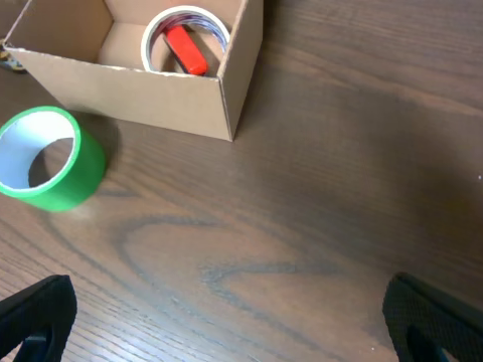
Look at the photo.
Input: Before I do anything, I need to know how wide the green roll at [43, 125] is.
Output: Roughly 9.9 cm.
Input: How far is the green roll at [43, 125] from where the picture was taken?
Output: Roughly 31.9 cm.
